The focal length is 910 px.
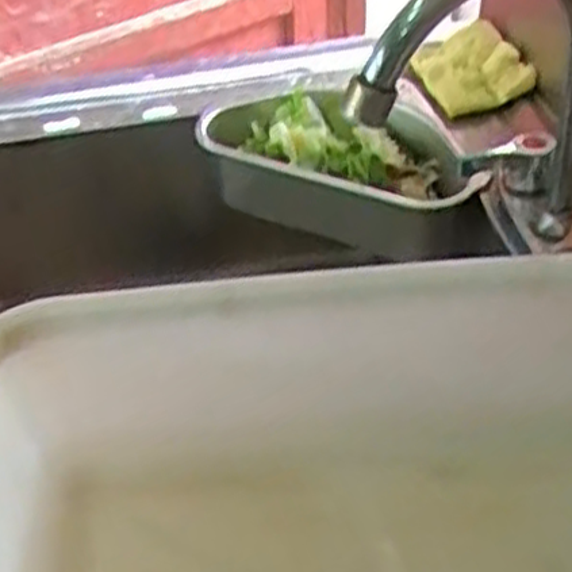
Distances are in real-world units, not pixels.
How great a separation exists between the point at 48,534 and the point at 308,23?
126.4 cm

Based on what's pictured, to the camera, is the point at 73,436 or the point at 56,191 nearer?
the point at 73,436

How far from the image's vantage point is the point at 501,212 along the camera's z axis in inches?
25.09

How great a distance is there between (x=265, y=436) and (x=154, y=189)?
0.38 m

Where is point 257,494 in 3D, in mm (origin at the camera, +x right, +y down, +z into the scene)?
(-14, 106, 454)

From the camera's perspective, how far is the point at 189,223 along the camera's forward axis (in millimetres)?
813

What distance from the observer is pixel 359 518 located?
43.8cm

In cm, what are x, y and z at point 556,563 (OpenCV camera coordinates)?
(12.3, 12.7, 41.7)

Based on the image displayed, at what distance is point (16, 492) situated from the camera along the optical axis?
1.398 ft

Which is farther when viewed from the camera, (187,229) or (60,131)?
(187,229)

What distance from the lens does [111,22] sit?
55.85 inches

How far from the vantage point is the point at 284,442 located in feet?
1.51

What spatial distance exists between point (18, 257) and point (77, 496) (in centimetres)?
41.2

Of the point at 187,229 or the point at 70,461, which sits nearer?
the point at 70,461

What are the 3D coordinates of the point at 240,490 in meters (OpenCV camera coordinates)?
(-0.023, 0.104, 0.457)

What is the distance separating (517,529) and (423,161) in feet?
1.19

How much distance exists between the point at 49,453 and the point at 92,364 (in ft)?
0.16

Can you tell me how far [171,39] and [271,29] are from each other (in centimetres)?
17.7

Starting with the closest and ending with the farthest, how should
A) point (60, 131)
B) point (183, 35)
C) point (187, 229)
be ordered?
point (60, 131) → point (187, 229) → point (183, 35)

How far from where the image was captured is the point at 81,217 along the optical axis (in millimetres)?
802

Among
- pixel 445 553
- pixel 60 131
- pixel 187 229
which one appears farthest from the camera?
pixel 187 229

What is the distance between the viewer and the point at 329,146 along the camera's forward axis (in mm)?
718

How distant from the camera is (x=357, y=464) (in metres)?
0.45
